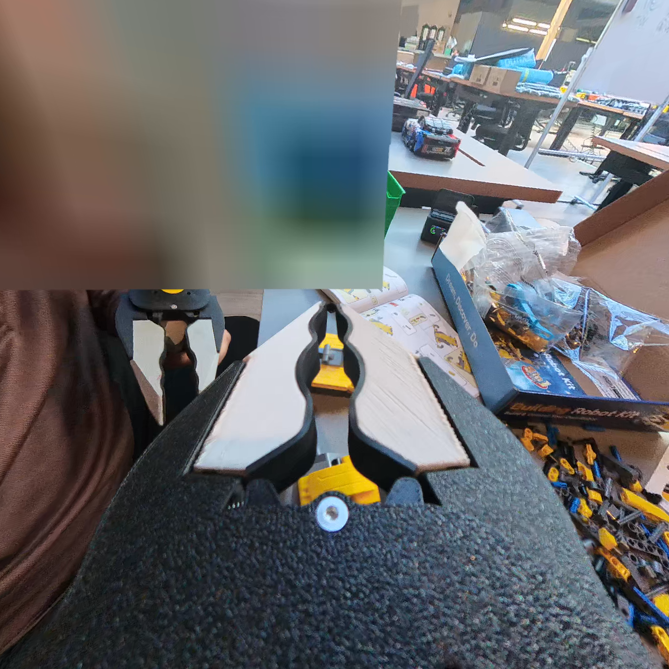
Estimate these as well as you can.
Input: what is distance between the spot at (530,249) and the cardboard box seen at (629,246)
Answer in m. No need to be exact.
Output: 0.27
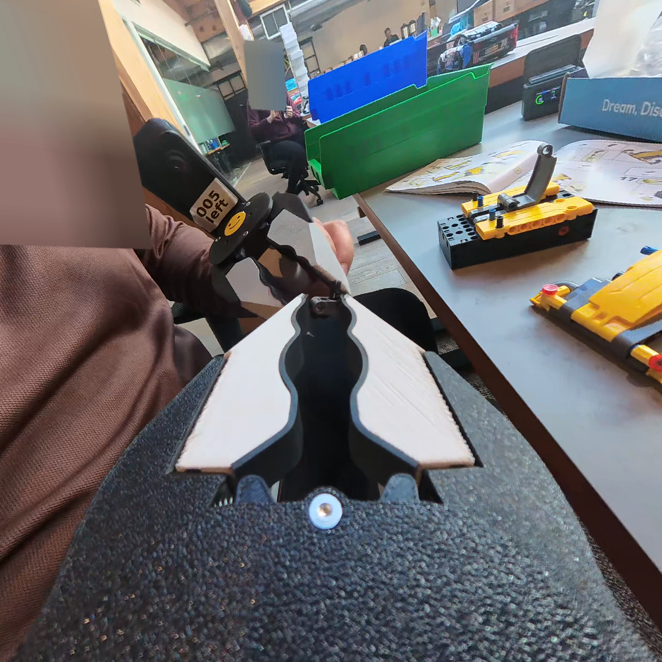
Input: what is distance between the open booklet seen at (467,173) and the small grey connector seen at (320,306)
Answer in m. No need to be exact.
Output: 0.34
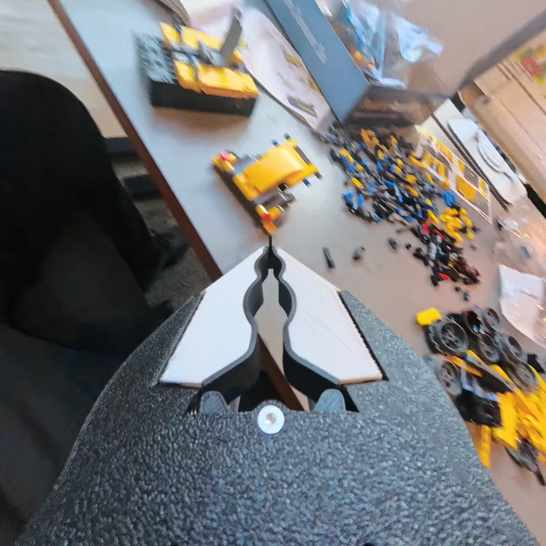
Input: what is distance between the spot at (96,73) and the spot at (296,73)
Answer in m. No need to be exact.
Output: 0.25
